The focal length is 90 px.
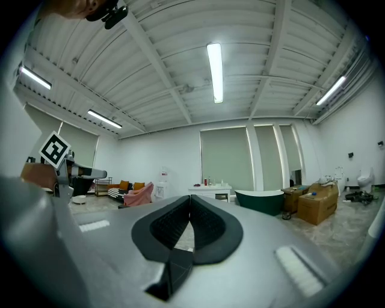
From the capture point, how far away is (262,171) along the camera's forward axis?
2164 mm

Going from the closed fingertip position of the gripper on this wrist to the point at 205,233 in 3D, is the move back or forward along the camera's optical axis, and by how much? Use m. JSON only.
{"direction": "back", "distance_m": 0.036}

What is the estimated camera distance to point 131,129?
3309 millimetres

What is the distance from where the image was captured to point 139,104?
206.1 centimetres

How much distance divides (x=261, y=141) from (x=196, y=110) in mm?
2162

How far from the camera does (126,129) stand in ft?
10.750

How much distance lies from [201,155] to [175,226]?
2632mm

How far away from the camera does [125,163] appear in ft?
10.600

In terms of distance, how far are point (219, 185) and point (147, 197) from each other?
1787mm

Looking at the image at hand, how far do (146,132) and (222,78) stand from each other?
3.045 meters

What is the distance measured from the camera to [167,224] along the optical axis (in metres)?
0.065

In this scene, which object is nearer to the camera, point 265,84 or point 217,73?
point 217,73

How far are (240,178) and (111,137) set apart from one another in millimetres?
5300

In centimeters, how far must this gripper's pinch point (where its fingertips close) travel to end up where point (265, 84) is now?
227.9

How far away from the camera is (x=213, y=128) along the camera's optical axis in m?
2.792

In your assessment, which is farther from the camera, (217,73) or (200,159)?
(200,159)

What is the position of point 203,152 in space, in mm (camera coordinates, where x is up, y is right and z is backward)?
(5, 312, -2705)

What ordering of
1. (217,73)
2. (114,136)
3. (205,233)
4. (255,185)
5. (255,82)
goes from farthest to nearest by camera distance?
(114,136)
(255,185)
(255,82)
(217,73)
(205,233)

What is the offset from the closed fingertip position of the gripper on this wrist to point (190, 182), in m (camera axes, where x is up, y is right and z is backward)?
(-0.801, -0.074, -2.409)

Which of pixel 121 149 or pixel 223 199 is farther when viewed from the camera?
pixel 121 149

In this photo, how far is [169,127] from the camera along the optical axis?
2.975 metres

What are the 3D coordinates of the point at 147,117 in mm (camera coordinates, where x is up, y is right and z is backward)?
(1134, -1470, -2652)

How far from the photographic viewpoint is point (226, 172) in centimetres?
241.7

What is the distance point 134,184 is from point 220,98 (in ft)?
11.595

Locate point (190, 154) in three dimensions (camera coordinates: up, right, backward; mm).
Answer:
(-68, -67, -2724)

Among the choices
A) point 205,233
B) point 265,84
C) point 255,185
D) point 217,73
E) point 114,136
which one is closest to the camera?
point 205,233

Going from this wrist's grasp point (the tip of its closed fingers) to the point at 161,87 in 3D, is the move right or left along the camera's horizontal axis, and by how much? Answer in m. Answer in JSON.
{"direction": "left", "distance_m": 0.651}
